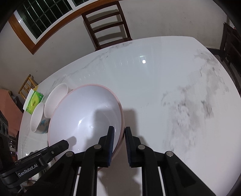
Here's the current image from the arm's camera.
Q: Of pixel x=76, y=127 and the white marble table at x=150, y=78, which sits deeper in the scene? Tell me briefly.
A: It would be the white marble table at x=150, y=78.
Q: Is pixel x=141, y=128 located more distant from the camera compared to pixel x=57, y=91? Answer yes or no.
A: no
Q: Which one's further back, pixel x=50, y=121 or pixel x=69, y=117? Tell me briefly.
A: It would be pixel x=69, y=117.
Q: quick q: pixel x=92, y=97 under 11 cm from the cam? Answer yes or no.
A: no
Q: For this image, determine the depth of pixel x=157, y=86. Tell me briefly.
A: Estimated at 21.0 cm.
